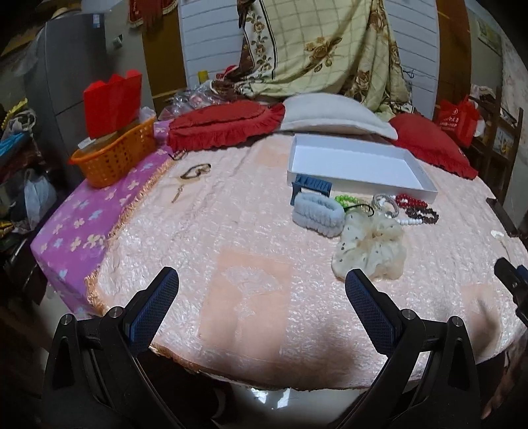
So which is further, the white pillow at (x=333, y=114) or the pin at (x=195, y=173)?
The white pillow is further away.
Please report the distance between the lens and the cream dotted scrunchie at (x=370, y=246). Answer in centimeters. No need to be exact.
The cream dotted scrunchie at (x=370, y=246) sits about 23cm away.
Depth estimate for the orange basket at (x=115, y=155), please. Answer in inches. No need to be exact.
The depth is 17in.
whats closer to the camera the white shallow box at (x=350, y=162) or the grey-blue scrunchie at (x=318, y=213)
Should be the grey-blue scrunchie.
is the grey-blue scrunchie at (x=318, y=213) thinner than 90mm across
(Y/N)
Y
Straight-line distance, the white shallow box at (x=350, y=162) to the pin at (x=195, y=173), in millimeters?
Straight line: 376mm.
